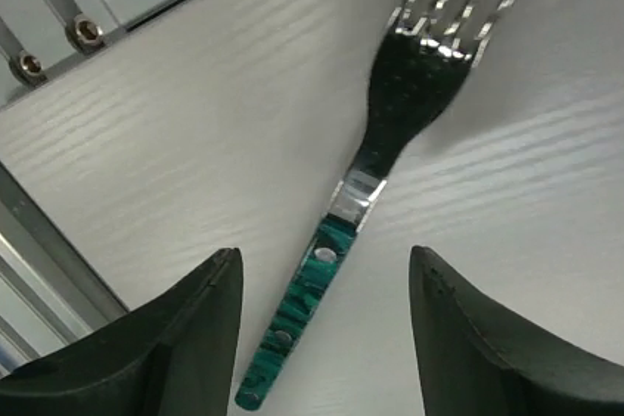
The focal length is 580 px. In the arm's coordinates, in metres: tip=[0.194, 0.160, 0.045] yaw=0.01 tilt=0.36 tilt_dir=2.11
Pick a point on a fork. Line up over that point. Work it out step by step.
Fork: pixel (422, 65)
Where the gripper would land: (341, 205)
Error right in the image ≈ 0.020 m
Error up in the image ≈ 0.044 m
Image right, in the arm's axes = (cos(yaw), sin(yaw)) = (cos(0.01), sin(0.01)) = (1.000, 0.010)
Image up, in the arm's axes = (-sin(yaw), cos(yaw)) = (-0.010, 1.000)
Move = error right * image right + error up * image up = 0.020 * (1.000, 0.010) + 0.044 * (-0.010, 1.000) = (0.020, 0.044) m
Goal = tip + move = (0.194, 0.160) + (0.020, 0.044) = (0.214, 0.204) m
Distance to move = sqrt(0.020^2 + 0.044^2) = 0.048 m
Lined up before moving (within 0.02 m)? 0.048 >= 0.02, so no
